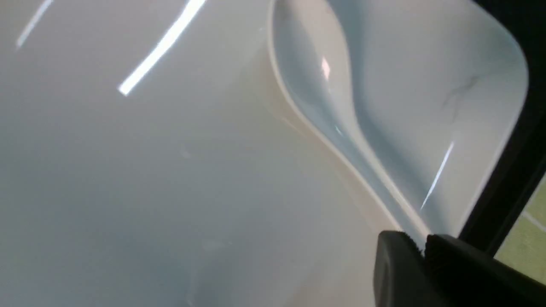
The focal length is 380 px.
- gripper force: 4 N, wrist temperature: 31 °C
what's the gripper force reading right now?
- the gripper force is 4 N.
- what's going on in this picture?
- it's a close-up of glossy white surfaces that look like dishware, with what looks like a white spoon and dark gripper tips at the bottom edge.
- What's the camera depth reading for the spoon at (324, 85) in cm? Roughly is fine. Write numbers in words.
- eighteen centimetres
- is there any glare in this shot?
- yeah, there are bright streaks of light reflecting off the shiny white surfaces.
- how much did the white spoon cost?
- i can't tell what the spoon cost from a photo.
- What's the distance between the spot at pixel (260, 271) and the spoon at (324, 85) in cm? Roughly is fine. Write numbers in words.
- nine centimetres
